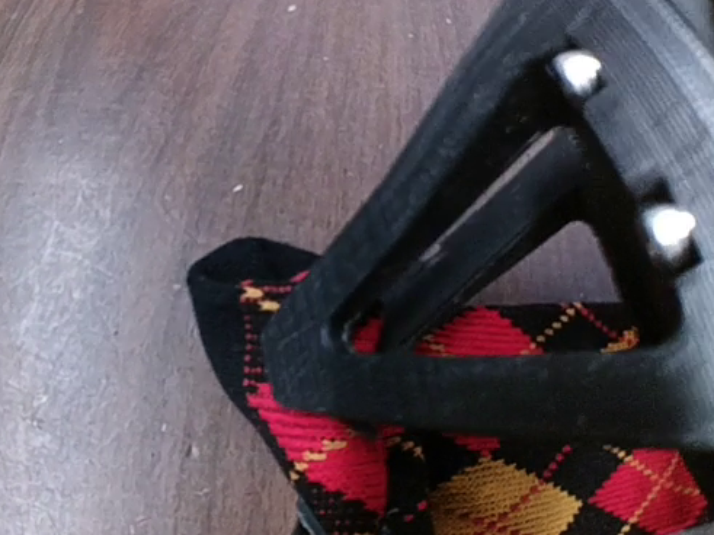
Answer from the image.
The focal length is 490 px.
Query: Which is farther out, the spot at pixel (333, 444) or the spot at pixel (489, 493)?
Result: That's the spot at pixel (489, 493).
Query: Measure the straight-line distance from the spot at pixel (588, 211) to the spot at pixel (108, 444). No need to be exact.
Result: The distance is about 4 in.
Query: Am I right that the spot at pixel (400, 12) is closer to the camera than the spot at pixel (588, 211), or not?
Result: no
